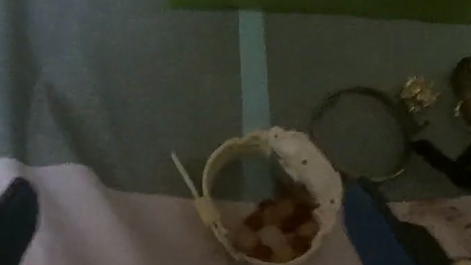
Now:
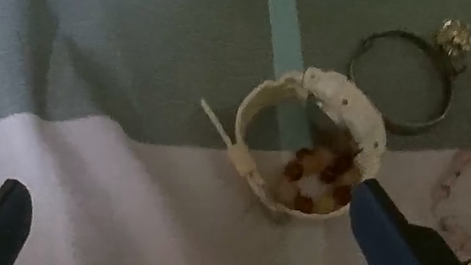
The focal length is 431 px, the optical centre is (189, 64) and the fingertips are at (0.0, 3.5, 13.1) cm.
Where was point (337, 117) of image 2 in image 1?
[296, 175]
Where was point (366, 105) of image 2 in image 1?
[324, 164]
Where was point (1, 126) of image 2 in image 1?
out of view
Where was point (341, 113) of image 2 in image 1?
[300, 172]
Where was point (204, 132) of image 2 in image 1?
[173, 182]
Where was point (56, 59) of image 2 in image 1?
[37, 103]
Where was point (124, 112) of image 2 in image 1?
[99, 160]
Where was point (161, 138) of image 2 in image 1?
[133, 186]
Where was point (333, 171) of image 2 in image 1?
[293, 222]
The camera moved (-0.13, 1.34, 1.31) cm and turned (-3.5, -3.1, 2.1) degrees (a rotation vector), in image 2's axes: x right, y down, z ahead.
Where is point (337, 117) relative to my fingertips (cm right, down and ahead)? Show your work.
Match in image 1: (296, 175)
Lens distortion: too large to triangulate
Depth by eye ≈ 16.1 cm
Right of the camera ≈ 5.8 cm
Down from the camera ≈ 2.1 cm
From the fingertips = (right, down, depth) - fingertips = (5.8, 2.1, 16.1) - (0.0, 3.5, 13.1) = (5.8, -1.4, 3.0) cm
Between the fingers? no
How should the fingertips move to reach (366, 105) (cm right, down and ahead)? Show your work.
Match in image 1: (324, 164)
Lens distortion: too large to triangulate
Depth by eye ≈ 15.6 cm
Right of the camera ≈ 6.9 cm
Down from the camera ≈ 1.6 cm
From the fingertips = (right, down, depth) - fingertips = (6.9, 1.6, 15.6) - (0.0, 3.5, 13.1) = (6.9, -1.9, 2.5) cm
Between the fingers? no
